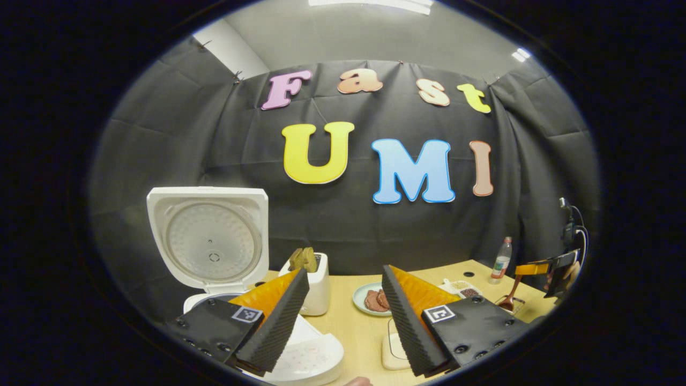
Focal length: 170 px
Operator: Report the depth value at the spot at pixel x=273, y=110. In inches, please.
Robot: The spot at pixel x=273, y=110 sits about 30 in away.
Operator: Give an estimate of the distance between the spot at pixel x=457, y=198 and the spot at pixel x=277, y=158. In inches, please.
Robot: About 35 in.
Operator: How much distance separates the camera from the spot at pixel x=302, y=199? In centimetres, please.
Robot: Somewhere near 74 cm.
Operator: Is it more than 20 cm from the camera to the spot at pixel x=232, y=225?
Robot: Yes
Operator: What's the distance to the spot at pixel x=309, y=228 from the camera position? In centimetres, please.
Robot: The spot at pixel x=309, y=228 sits about 74 cm away.
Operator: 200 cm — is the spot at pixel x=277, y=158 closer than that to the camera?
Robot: Yes
